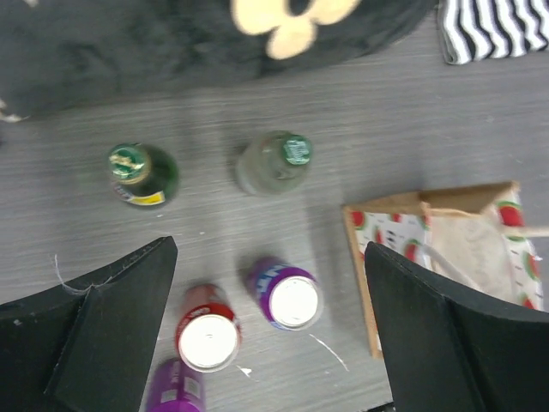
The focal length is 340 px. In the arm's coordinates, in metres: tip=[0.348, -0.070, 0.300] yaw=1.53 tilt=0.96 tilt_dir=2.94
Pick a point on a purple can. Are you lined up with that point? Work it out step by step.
Purple can: pixel (291, 296)
Spot straight below the gripper: (220, 232)
Offset right in the image ~ 0.063 m
Offset up in the image ~ -0.061 m
Image right, in the arm's axes = (cos(yaw), sin(yaw)) = (cos(1.53), sin(1.53)) = (0.041, 0.999)
Image up, in the arm's axes = (-sin(yaw), cos(yaw)) = (-0.999, 0.041)
Move = offset right * image right + offset up * image up = 0.063 * (0.041, 0.999) + (-0.061) * (-0.999, 0.041) = (0.064, 0.060) m
Target = tip + move = (0.348, -0.070) + (0.064, 0.060) = (0.412, -0.010) m
Distance to move = sqrt(0.064**2 + 0.060**2) = 0.088 m
Lined up (within 0.02 m)? 0.088 >= 0.02, so no
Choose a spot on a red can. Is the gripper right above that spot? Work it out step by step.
Red can: pixel (207, 337)
Spot straight below the gripper: (220, 232)
Offset right in the image ~ -0.018 m
Offset up in the image ~ -0.095 m
Image right, in the arm's axes = (cos(yaw), sin(yaw)) = (cos(1.53), sin(1.53)) = (0.041, 0.999)
Image up, in the arm's axes = (-sin(yaw), cos(yaw)) = (-0.999, 0.041)
Move = offset right * image right + offset up * image up = -0.018 * (0.041, 0.999) + (-0.095) * (-0.999, 0.041) = (0.094, -0.022) m
Target = tip + move = (0.348, -0.070) + (0.094, -0.022) = (0.442, -0.092) m
Distance to move = sqrt(0.094**2 + (-0.022)**2) = 0.097 m
Lined up (within 0.02 m)? 0.097 >= 0.02, so no
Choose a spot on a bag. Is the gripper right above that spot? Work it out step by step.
Bag: pixel (386, 232)
Spot straight below the gripper: (220, 232)
Offset right in the image ~ 0.189 m
Offset up in the image ~ 0.004 m
Image right, in the arm's axes = (cos(yaw), sin(yaw)) = (cos(1.53), sin(1.53)) = (0.041, 0.999)
Image up, in the arm's axes = (-sin(yaw), cos(yaw)) = (-0.999, 0.041)
Move = offset right * image right + offset up * image up = 0.189 * (0.041, 0.999) + 0.004 * (-0.999, 0.041) = (0.004, 0.189) m
Target = tip + move = (0.348, -0.070) + (0.004, 0.189) = (0.352, 0.119) m
Distance to move = sqrt(0.004**2 + 0.189**2) = 0.189 m
Lined up (within 0.02 m)? 0.189 >= 0.02, so no
